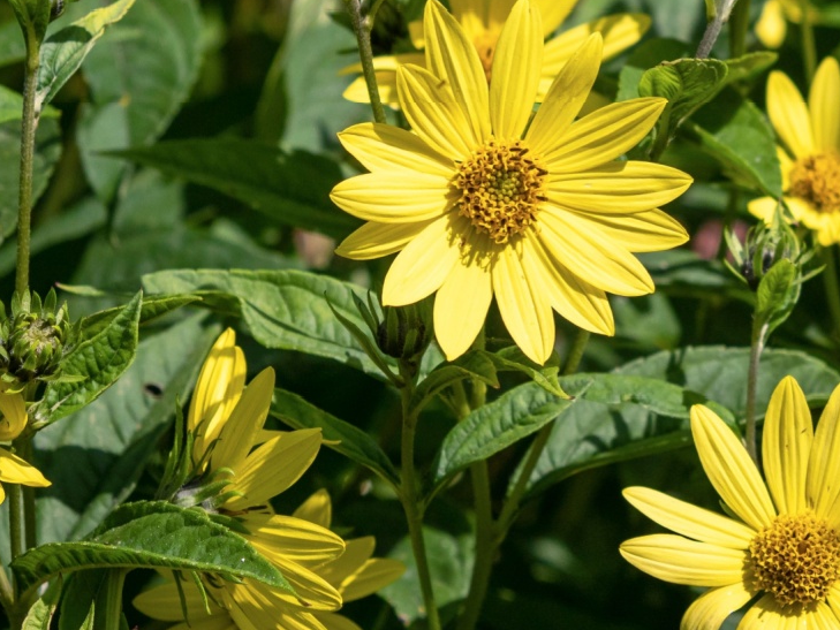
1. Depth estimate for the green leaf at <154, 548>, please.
16.8 in
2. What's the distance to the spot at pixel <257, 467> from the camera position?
18.0 in
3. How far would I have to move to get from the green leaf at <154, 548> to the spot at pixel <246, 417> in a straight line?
1.6 in
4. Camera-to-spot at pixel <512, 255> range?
18.3 in
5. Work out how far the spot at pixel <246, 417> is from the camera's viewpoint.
18.1 in
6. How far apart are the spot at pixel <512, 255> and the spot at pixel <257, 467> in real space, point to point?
2.7 in
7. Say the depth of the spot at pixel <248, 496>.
18.0 in
